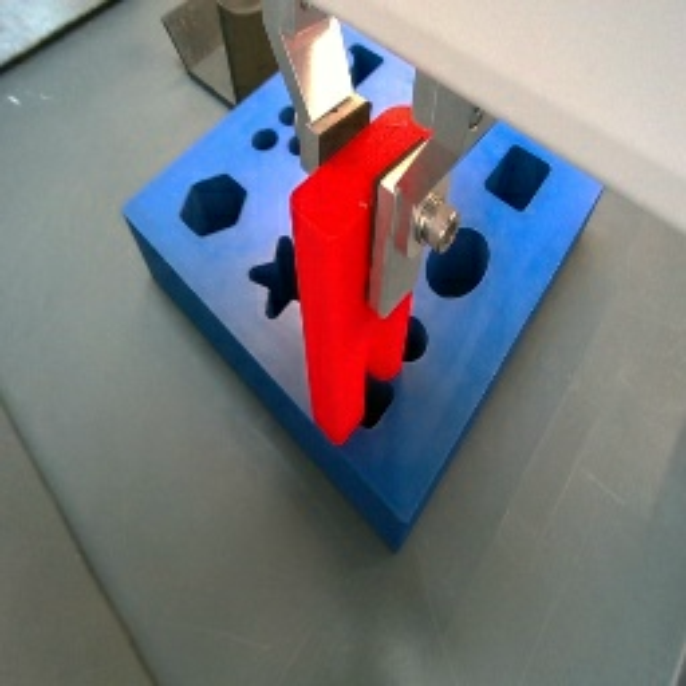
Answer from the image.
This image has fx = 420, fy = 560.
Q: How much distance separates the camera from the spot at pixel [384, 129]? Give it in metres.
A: approx. 0.134 metres
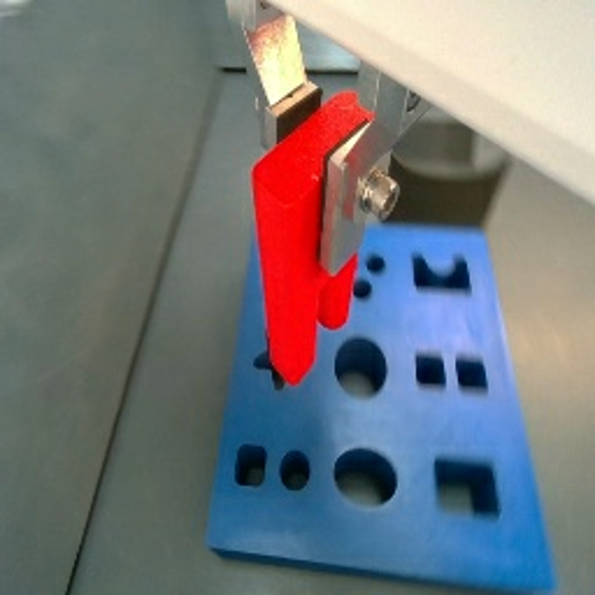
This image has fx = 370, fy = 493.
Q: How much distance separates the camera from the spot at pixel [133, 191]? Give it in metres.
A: approx. 0.402 metres
